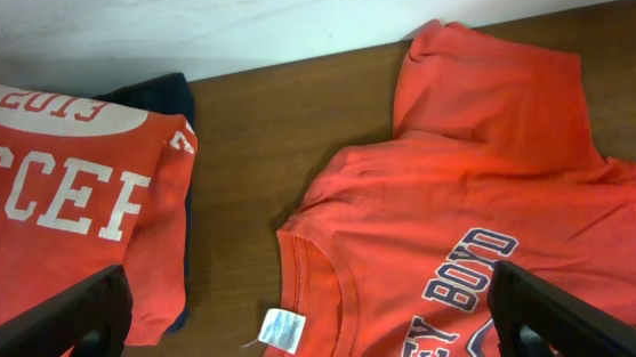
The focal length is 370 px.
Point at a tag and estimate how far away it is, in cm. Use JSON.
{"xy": [282, 327], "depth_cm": 34.0}
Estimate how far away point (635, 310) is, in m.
0.324
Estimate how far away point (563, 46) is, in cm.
41.7
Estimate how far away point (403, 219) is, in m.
0.363
